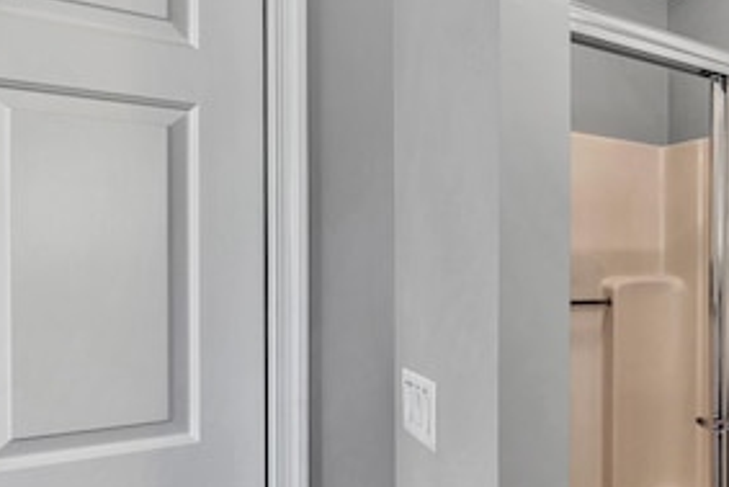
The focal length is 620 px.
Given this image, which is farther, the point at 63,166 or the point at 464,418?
the point at 63,166

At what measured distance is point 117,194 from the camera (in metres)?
1.06

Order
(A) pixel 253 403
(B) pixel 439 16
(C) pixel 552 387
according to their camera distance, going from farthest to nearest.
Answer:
1. (A) pixel 253 403
2. (B) pixel 439 16
3. (C) pixel 552 387

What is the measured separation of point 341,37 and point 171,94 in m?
0.28

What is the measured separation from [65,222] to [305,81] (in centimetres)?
40

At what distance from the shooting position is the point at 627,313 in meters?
1.88

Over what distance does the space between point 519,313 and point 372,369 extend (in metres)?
0.45

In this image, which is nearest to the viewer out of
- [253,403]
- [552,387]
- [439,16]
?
[552,387]

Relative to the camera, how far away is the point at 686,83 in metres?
1.93

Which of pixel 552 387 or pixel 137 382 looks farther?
pixel 137 382

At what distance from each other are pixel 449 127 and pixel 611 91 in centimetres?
132

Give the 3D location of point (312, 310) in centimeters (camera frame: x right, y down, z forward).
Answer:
(-7, 12, 111)

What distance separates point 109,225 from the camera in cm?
106

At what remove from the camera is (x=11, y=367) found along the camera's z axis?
1.02 m

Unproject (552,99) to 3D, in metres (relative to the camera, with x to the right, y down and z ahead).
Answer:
(0.25, -0.18, 0.77)

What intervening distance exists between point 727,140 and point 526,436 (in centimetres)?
84

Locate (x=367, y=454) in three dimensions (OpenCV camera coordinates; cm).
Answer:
(2, 37, 112)

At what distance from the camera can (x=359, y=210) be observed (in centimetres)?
113

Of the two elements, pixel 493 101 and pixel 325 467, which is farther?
pixel 325 467

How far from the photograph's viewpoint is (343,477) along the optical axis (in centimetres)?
111

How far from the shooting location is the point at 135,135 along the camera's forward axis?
42.0 inches

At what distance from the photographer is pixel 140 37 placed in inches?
42.1

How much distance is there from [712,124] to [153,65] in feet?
3.39
